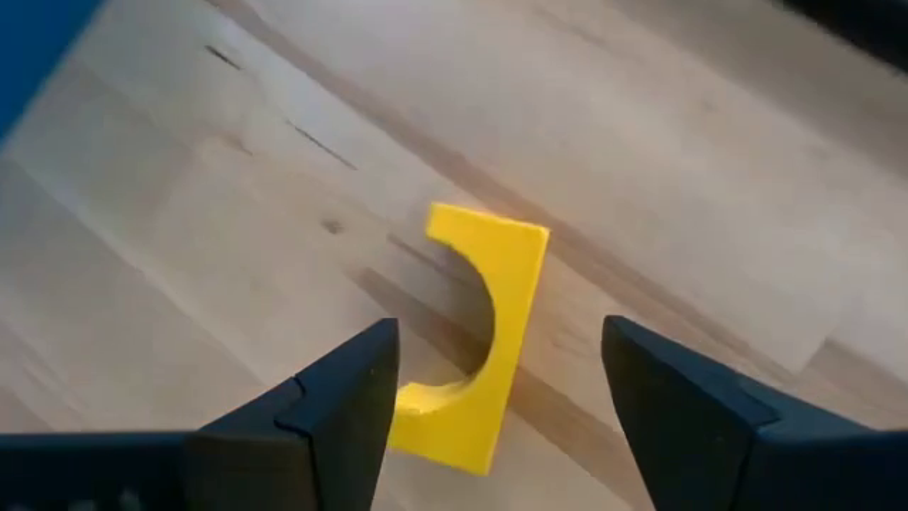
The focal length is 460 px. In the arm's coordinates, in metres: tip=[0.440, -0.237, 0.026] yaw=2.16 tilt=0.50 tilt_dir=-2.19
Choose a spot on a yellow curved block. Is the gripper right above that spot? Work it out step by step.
Yellow curved block: pixel (500, 307)
Where the gripper would land: (508, 334)
Offset right in the image ≈ -0.001 m
Offset up in the image ≈ 0.007 m
Image right, in the arm's axes = (cos(yaw), sin(yaw)) = (cos(2.16), sin(2.16)) = (-0.556, 0.831)
Image up, in the arm's axes = (-sin(yaw), cos(yaw)) = (-0.831, -0.556)
Move = offset right × image right + offset up × image up = -0.001 × (-0.556, 0.831) + 0.007 × (-0.831, -0.556) = (-0.005, -0.005) m
Target = tip + move = (0.440, -0.237) + (-0.005, -0.005) = (0.435, -0.242) m
Length of the move = √((-0.005)² + (-0.005)²) = 0.007 m
Lined up (within 0.02 m)? 0.007 < 0.02, so yes
